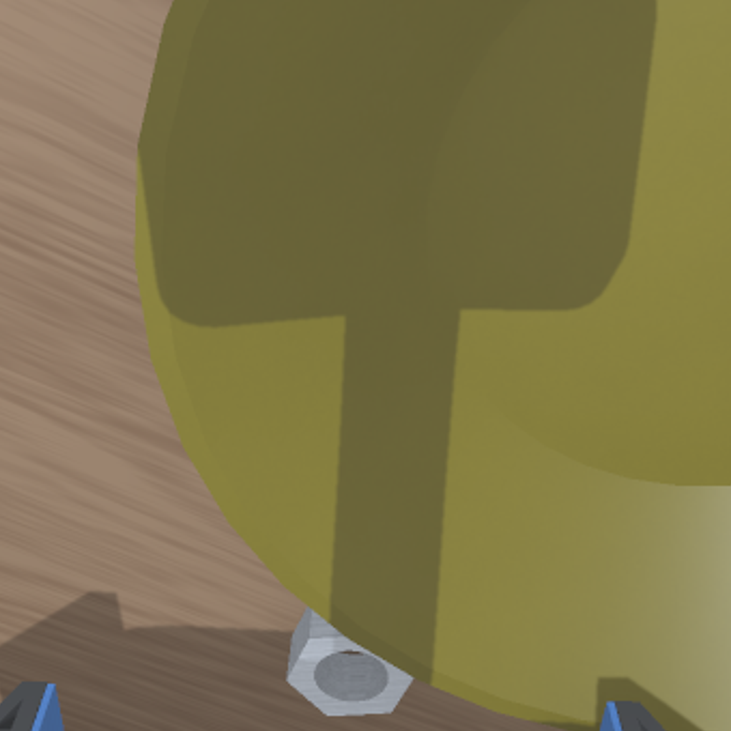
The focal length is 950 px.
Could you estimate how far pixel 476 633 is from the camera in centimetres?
13.9

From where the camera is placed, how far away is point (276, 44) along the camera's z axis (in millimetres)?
97

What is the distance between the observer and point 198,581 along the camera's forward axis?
0.536 feet

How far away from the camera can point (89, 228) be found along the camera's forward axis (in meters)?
0.129

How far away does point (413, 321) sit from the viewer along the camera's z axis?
0.128m

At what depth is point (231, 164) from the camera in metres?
0.103

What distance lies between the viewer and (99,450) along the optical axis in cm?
14.9

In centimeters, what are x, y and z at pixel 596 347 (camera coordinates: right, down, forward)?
(3.2, -0.3, 13.1)

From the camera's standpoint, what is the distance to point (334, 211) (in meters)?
0.115

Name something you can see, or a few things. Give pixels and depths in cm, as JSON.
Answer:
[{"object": "nut", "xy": [340, 671], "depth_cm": 16.8}, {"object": "plate", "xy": [577, 226], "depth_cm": 12.2}]
